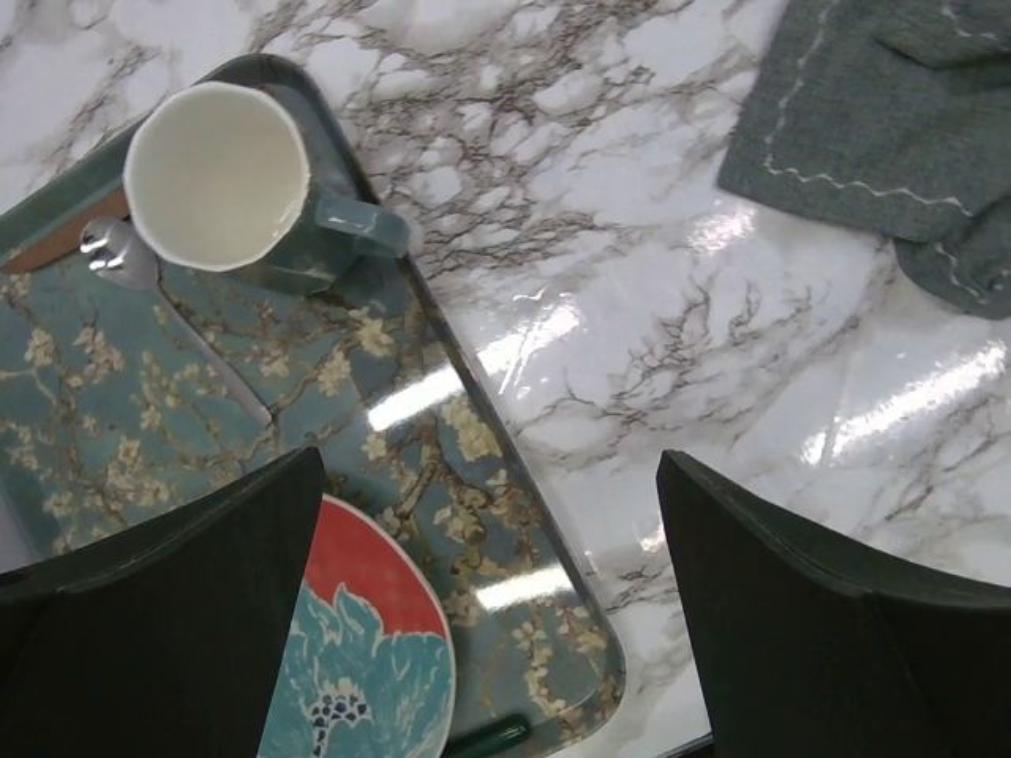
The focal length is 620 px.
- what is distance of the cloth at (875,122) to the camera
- 31.8 cm
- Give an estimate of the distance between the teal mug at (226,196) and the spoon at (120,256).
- 12.0 cm
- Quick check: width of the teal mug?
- 6.9 cm
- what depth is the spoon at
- 37.0 cm
